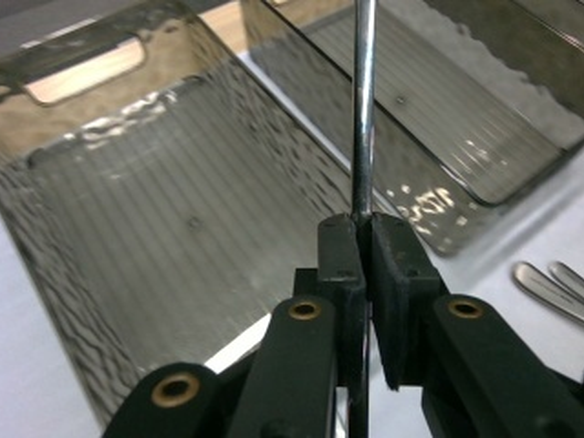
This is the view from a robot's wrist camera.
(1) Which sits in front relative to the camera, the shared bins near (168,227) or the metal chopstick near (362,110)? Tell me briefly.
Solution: The metal chopstick, by the look of it.
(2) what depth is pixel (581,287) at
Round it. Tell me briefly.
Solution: It's roughly 25 centimetres from the lens.
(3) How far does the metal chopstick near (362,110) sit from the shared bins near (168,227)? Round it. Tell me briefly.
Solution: roughly 22 centimetres
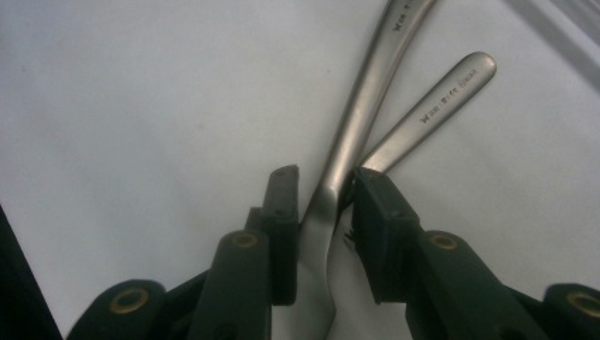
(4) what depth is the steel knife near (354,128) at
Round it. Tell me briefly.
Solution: It's roughly 12 centimetres from the lens.
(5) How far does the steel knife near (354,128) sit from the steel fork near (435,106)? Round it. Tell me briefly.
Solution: roughly 3 centimetres
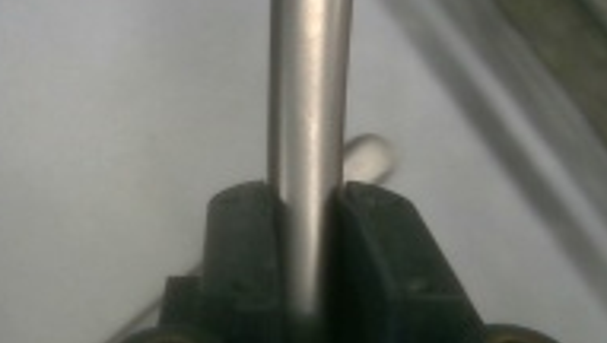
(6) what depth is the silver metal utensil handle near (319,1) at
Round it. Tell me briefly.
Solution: It's roughly 9 centimetres from the lens.
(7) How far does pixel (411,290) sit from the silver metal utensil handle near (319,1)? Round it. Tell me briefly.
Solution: roughly 4 centimetres
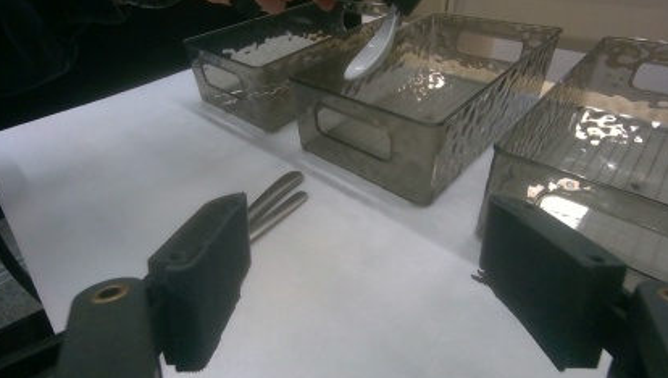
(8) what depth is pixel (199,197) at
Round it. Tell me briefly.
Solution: It's roughly 31 centimetres from the lens.
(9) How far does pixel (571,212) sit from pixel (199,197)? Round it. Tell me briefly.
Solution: roughly 28 centimetres
